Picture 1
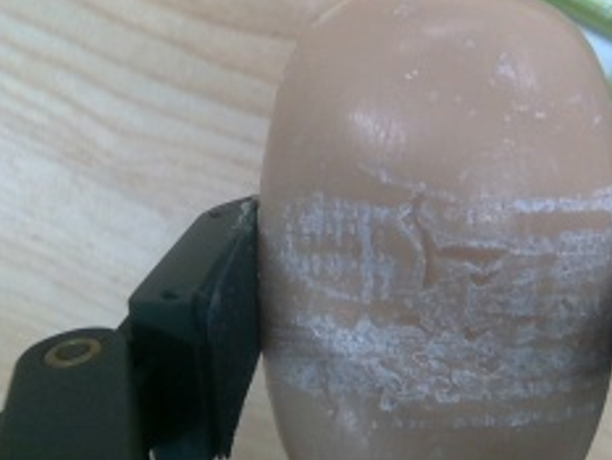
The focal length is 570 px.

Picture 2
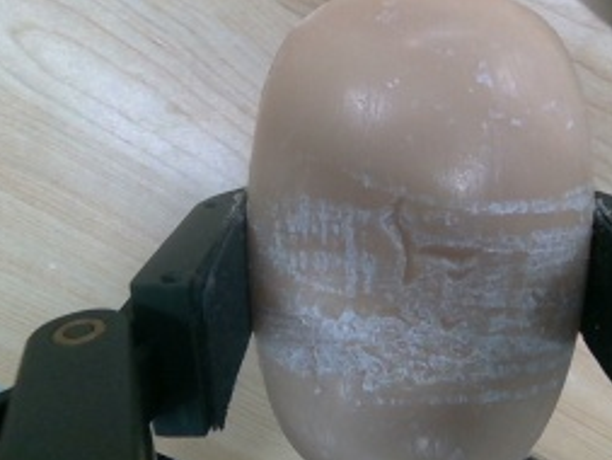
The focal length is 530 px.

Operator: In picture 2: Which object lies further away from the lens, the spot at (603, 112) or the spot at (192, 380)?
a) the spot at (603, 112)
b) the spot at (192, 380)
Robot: a
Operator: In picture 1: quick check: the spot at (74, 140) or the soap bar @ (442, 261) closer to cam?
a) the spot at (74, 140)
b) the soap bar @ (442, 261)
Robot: b
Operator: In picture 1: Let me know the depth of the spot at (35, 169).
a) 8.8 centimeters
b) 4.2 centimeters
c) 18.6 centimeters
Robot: c
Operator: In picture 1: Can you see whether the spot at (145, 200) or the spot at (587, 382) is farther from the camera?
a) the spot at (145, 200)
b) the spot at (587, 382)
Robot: a
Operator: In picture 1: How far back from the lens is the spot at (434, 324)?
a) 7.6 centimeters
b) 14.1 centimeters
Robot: a
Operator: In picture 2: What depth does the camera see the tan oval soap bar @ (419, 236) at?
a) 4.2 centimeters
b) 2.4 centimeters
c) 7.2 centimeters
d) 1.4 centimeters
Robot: c
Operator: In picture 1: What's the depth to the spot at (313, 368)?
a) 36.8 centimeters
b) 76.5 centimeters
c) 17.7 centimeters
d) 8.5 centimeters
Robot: d
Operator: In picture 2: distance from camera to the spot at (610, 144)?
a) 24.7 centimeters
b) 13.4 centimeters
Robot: b
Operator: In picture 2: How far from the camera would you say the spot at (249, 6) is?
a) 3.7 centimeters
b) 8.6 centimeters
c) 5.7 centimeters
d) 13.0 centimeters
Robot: d
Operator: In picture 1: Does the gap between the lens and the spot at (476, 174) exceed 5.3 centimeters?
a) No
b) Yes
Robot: b
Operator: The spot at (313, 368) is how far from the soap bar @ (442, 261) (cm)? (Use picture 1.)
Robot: 2.6 centimeters
